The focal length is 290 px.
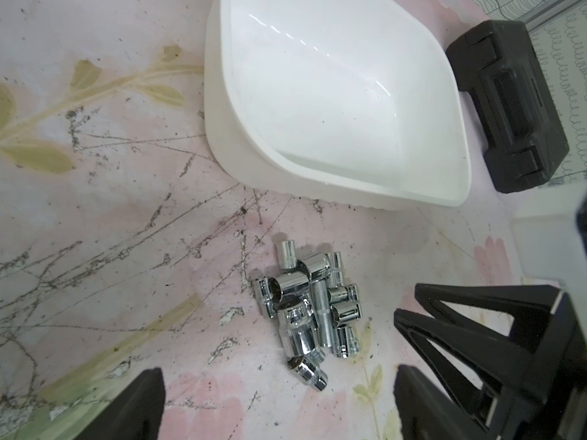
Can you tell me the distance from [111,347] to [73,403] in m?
0.026

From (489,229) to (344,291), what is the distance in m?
0.308

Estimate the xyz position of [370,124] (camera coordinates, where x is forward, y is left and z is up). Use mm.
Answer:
(299, -77, 92)

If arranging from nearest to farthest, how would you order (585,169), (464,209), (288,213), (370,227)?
1. (288,213)
2. (370,227)
3. (464,209)
4. (585,169)

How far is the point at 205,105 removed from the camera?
0.183m

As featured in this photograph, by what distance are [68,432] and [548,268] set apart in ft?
0.710

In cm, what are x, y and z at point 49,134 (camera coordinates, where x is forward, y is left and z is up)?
(14.3, 12.7, 4.2)

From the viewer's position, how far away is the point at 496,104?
42.1 cm

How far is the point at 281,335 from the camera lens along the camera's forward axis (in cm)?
19.0

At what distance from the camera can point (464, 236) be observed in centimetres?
37.5

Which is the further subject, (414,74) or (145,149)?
(414,74)

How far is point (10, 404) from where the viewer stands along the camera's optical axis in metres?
0.117

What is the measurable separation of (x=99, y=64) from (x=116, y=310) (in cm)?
13.3

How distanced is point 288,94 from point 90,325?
205 mm

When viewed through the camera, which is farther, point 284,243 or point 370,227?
point 370,227

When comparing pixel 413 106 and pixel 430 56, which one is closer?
pixel 430 56

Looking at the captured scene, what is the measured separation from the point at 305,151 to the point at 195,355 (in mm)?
162

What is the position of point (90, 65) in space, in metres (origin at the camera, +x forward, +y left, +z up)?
(0.161, 0.118, 0.084)

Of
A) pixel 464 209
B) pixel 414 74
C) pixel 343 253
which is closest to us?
pixel 343 253

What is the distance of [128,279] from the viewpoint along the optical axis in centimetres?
15.2

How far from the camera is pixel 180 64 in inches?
7.62

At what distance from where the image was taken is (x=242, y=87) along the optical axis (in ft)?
0.713

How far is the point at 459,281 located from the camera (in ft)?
1.139
